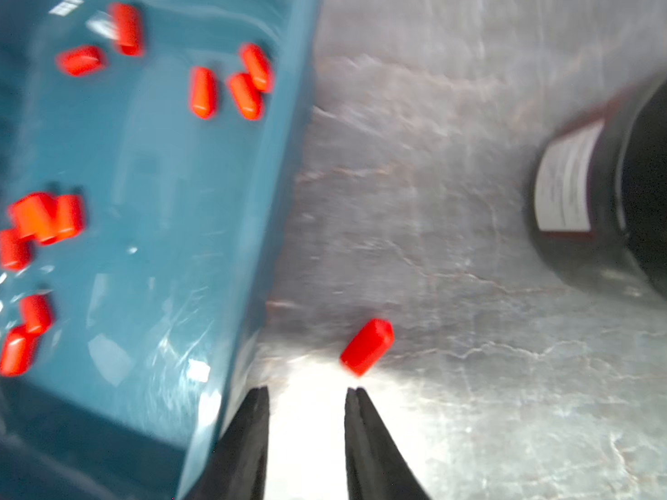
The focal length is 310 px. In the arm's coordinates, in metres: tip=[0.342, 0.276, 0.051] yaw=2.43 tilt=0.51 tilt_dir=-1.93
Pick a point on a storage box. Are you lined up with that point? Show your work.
Storage box: at (157, 172)
Going straight down, the gripper lands at: (320, 362)
Gap right in the picture ≈ -0.076 m
Gap up in the picture ≈ 0.077 m
Picture right, in the arm's axes = (cos(yaw), sin(yaw)) = (cos(2.43), sin(2.43)) = (-0.757, 0.653)
Picture up, in the arm's axes = (-sin(yaw), cos(yaw)) = (-0.653, -0.757)
Move = gap right × picture right + gap up × picture up = -0.076 × (-0.757, 0.653) + 0.077 × (-0.653, -0.757) = (0.007, -0.108) m
Goal = tip + move = (0.342, 0.276) + (0.007, -0.108) = (0.349, 0.168) m
Distance to move = √(0.007² + (-0.108)²) = 0.108 m
Lined up (within 0.02 m)? 0.108 ≥ 0.02, so no
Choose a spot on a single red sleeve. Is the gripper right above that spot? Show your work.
Single red sleeve: at (366, 346)
Going straight down, the gripper lands at: (320, 362)
Gap right in the picture ≈ 0.018 m
Gap up in the picture ≈ 0.009 m
Picture right, in the arm's axes = (cos(yaw), sin(yaw)) = (cos(2.43), sin(2.43)) = (-0.757, 0.653)
Picture up, in the arm's axes = (-sin(yaw), cos(yaw)) = (-0.653, -0.757)
Move = gap right × picture right + gap up × picture up = 0.018 × (-0.757, 0.653) + 0.009 × (-0.653, -0.757) = (-0.020, 0.005) m
Goal = tip + move = (0.342, 0.276) + (-0.020, 0.005) = (0.322, 0.281) m
Distance to move = √((-0.020)² + 0.005²) = 0.021 m
Lined up (within 0.02 m)? 0.021 ≥ 0.02, so no
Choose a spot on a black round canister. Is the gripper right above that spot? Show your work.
Black round canister: at (659, 196)
Going straight down, the gripper lands at: (320, 362)
Gap right in the picture ≈ 0.077 m
Gap up in the picture ≈ 0.058 m
Picture right, in the arm's axes = (cos(yaw), sin(yaw)) = (cos(2.43), sin(2.43)) = (-0.757, 0.653)
Picture up, in the arm's axes = (-sin(yaw), cos(yaw)) = (-0.653, -0.757)
Move = gap right × picture right + gap up × picture up = 0.077 × (-0.757, 0.653) + 0.058 × (-0.653, -0.757) = (-0.096, 0.006) m
Goal = tip + move = (0.342, 0.276) + (-0.096, 0.006) = (0.246, 0.282) m
Distance to move = √((-0.096)² + 0.006²) = 0.096 m
Lined up (within 0.02 m)? 0.096 ≥ 0.02, so no
